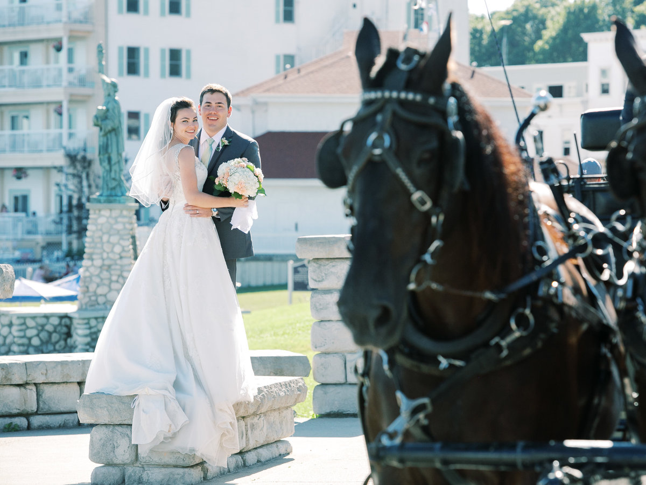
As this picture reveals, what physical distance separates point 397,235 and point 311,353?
23541 mm

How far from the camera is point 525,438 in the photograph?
6.21 m

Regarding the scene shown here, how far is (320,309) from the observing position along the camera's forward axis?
17016mm

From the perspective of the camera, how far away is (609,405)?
23.2ft

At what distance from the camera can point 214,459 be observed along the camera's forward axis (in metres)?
12.1

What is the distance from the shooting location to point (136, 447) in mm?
12219

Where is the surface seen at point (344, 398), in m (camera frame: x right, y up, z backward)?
(0.21, -1.55, -17.41)

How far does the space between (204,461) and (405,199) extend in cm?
727

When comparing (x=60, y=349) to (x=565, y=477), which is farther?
(x=60, y=349)

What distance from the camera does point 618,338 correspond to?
23.2 feet

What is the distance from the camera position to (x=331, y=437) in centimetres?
1545

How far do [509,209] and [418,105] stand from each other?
662 mm

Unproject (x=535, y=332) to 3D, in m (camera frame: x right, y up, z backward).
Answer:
(0.76, -0.32, -6.26)

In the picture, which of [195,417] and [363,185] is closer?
[363,185]

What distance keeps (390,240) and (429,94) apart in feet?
2.04

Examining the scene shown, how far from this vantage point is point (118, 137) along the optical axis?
50.6 meters

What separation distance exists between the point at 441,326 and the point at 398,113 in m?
0.95

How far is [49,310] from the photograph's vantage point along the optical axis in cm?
4891

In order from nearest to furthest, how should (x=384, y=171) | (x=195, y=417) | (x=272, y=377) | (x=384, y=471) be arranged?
(x=384, y=171), (x=384, y=471), (x=195, y=417), (x=272, y=377)

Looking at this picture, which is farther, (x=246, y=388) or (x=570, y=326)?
(x=246, y=388)

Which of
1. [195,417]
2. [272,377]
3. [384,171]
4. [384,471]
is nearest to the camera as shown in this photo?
[384,171]

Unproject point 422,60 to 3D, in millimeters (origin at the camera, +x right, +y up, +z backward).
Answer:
(340, 620, -5957)

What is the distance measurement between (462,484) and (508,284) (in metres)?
0.72
